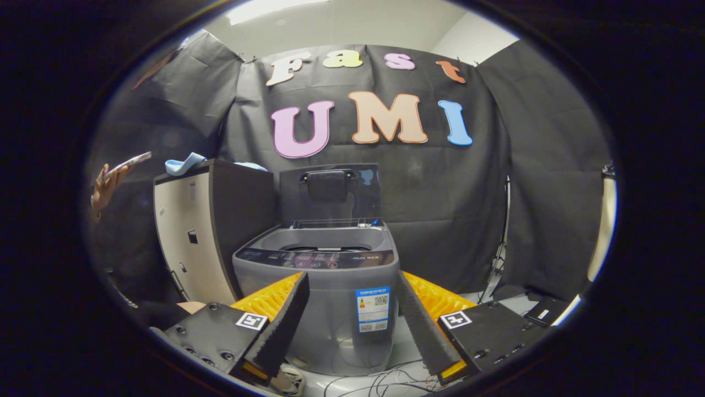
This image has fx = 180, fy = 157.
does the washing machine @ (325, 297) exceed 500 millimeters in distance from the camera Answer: no
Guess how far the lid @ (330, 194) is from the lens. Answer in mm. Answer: 607
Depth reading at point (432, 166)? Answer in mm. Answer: 730
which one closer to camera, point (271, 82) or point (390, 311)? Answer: point (390, 311)
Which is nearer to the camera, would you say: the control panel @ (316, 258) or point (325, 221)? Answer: control panel @ (316, 258)
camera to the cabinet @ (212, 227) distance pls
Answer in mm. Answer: 277
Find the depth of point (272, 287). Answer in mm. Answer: 109
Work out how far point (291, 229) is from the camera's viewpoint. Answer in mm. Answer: 523
